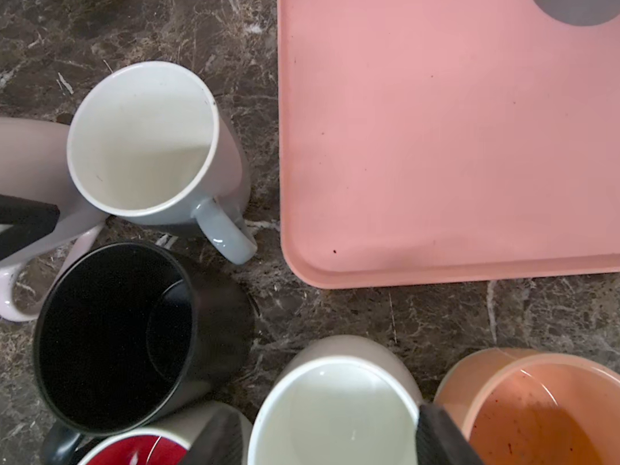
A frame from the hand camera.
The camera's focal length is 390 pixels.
Which direction of camera yaw, left or right, would bring the black mug at 144,331 closer to the middle of the image?
Answer: Left.
If the arm adds an item to the right end of the row formed by the black mug at 144,331 and the orange cup at 577,446, which one does it go next to, the orange cup at 577,446 or the black mug at 144,331?
Answer: The orange cup.
If a reach ended at the orange cup at 577,446 instead of the white mug at 155,156, which way must the arm go to fix it, left or right?
Answer: Left.
